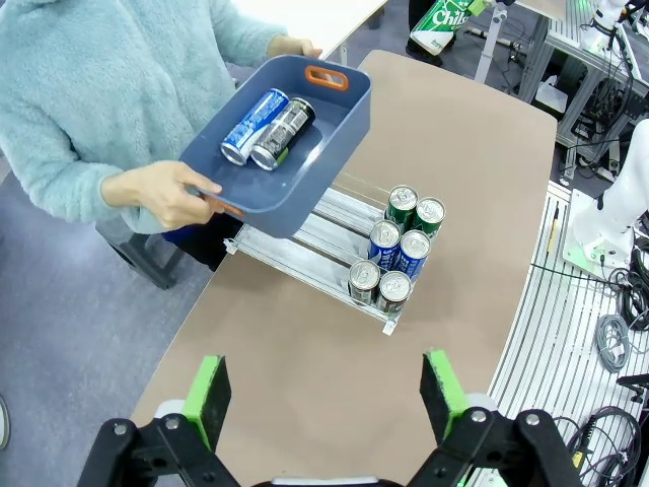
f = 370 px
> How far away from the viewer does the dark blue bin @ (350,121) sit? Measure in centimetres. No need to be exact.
49 cm
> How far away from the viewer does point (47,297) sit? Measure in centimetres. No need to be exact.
170 cm
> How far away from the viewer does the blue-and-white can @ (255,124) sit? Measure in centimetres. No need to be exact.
54 cm
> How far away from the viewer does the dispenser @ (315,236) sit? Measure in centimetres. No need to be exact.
75 cm
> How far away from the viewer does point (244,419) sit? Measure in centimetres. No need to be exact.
62 cm
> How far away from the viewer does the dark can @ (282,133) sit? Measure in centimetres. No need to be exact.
53 cm
